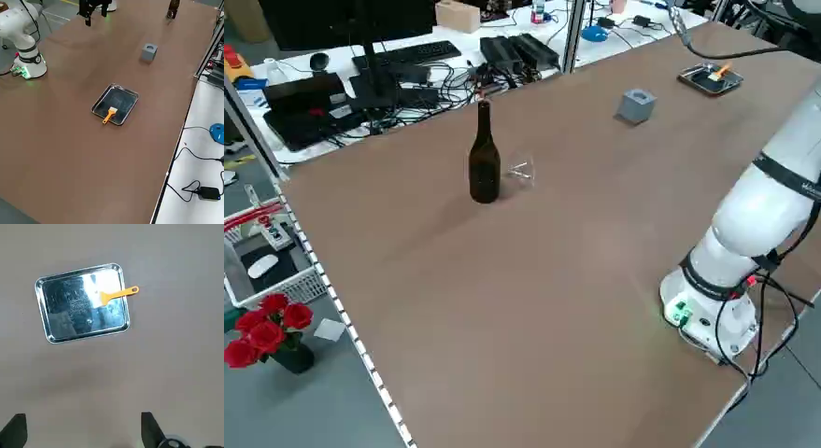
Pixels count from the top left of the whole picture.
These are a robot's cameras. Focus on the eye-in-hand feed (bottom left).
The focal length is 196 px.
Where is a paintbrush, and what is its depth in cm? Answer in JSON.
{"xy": [118, 295], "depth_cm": 58.4}
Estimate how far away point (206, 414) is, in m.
0.662
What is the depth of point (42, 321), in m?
0.624
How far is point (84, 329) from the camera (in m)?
0.623
